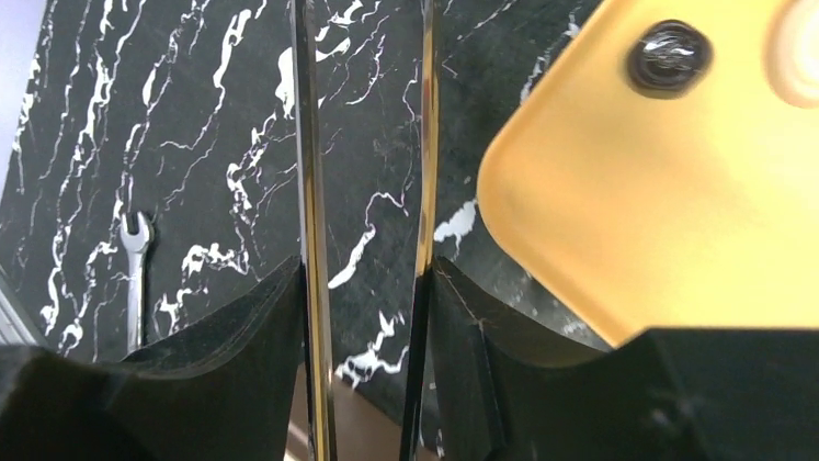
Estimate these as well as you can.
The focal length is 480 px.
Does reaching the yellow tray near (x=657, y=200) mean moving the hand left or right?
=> The yellow tray near (x=657, y=200)? right.
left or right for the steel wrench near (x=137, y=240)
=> Left, as far as I can tell.
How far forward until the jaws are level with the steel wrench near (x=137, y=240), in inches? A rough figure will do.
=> Roughly 5 in ahead of the tips.
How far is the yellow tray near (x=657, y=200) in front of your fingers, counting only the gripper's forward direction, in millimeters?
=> Something like 37 mm.
